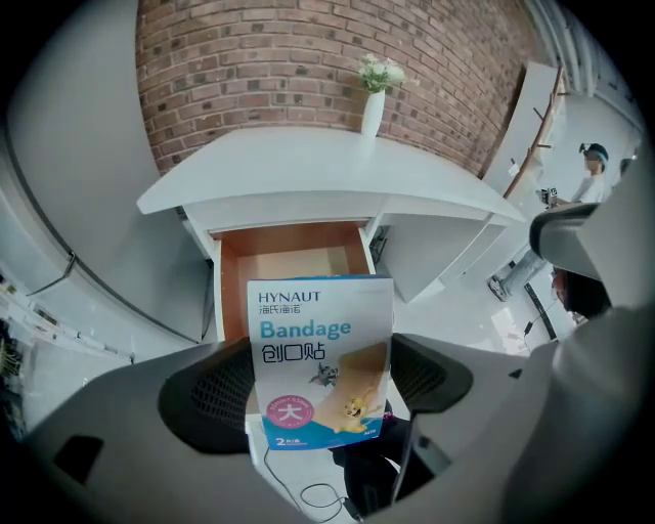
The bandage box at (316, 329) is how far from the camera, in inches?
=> 3.7
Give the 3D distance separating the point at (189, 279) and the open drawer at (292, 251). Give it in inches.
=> 26.7
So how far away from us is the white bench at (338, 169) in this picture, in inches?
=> 7.3
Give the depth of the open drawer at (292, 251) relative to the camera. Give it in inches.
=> 14.7
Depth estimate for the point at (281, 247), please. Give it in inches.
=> 13.4
